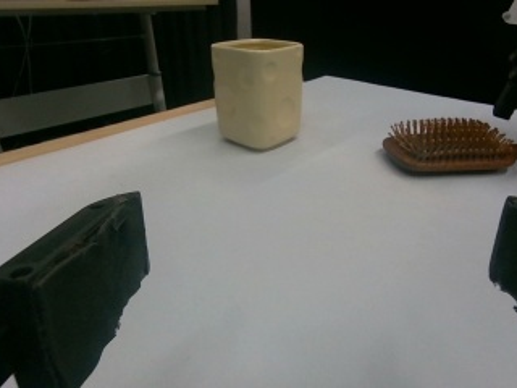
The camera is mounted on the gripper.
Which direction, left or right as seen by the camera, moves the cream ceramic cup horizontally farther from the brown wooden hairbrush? left
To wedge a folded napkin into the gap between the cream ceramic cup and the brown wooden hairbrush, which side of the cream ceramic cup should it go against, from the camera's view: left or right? right
